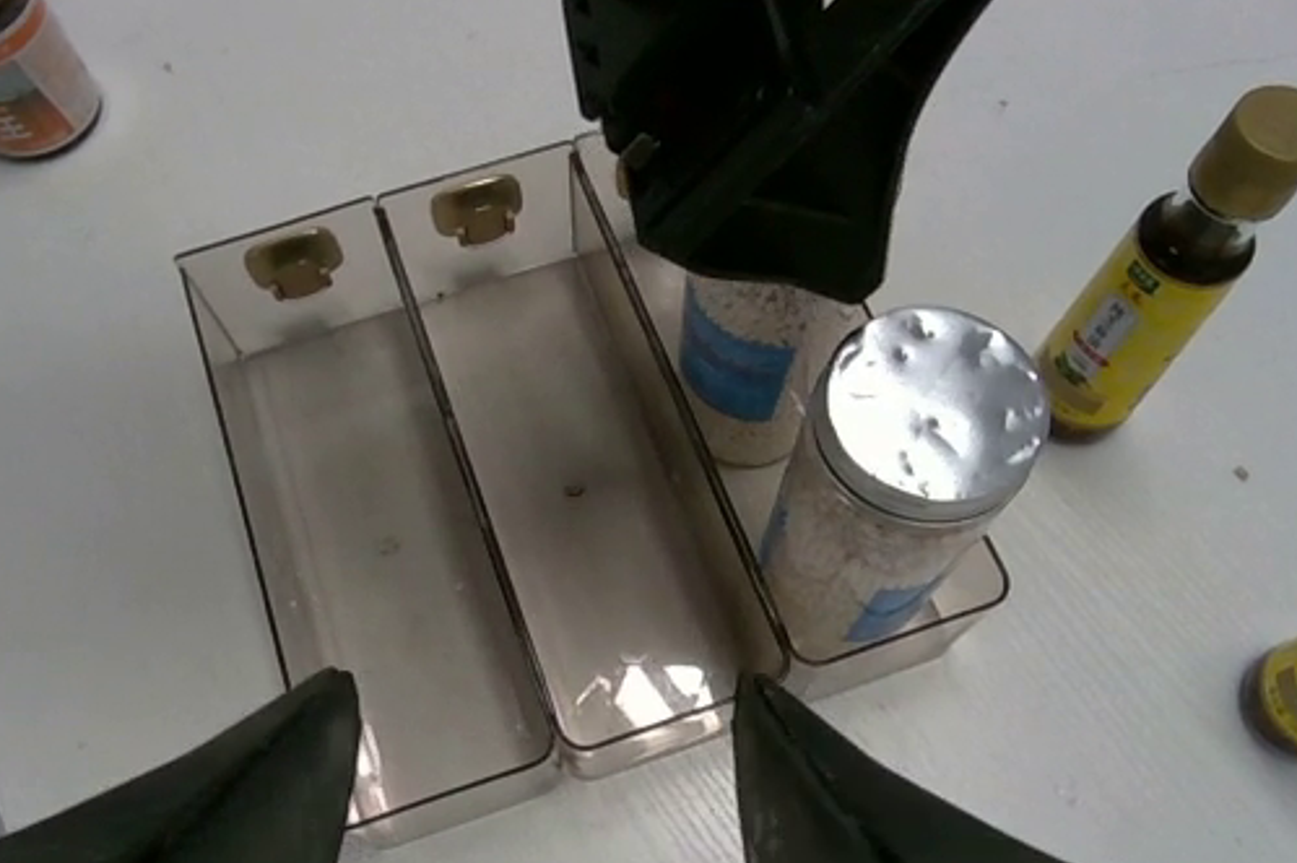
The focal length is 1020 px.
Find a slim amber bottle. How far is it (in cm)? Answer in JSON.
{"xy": [1191, 243], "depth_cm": 31.5}
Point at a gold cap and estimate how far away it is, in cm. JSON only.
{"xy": [1277, 128], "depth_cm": 28.1}
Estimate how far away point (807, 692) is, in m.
0.359
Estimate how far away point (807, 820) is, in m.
0.108
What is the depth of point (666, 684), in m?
0.384
